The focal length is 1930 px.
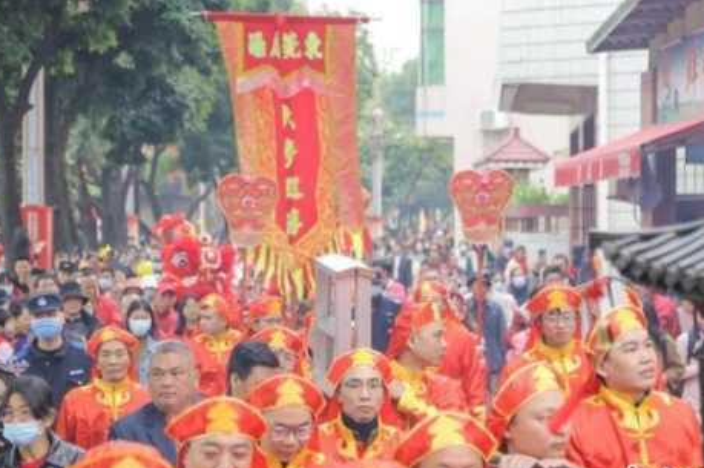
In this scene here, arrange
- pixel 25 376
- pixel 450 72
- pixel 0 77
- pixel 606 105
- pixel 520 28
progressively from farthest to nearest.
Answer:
pixel 450 72 → pixel 520 28 → pixel 606 105 → pixel 0 77 → pixel 25 376

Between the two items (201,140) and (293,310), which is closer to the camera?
(293,310)

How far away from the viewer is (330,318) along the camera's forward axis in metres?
12.8

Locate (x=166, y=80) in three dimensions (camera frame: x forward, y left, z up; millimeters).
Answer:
(31106, 2991, 2472)

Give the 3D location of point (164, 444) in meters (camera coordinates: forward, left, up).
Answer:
(9.68, 0.94, -1.06)

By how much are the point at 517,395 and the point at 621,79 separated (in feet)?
87.0

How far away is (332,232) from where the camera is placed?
1753cm

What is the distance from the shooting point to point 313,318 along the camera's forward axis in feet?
47.1

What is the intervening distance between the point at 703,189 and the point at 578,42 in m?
12.5

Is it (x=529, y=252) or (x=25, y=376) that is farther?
(x=529, y=252)

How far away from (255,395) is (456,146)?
59.9m

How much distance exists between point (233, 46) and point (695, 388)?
7.77 metres

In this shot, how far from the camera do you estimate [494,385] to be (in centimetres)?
1645

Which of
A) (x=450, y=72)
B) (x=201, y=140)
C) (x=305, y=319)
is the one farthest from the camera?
(x=450, y=72)

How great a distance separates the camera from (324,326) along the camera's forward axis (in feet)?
42.4

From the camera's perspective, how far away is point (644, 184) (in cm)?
2575

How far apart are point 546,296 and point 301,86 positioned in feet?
20.9

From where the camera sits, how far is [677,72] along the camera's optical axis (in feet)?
83.1

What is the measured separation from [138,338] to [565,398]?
5.84 meters

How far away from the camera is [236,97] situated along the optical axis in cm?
1791

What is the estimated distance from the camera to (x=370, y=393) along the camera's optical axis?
31.2ft

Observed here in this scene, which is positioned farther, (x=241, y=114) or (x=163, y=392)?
(x=241, y=114)

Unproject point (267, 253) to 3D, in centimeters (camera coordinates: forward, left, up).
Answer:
(1746, 76, -18)
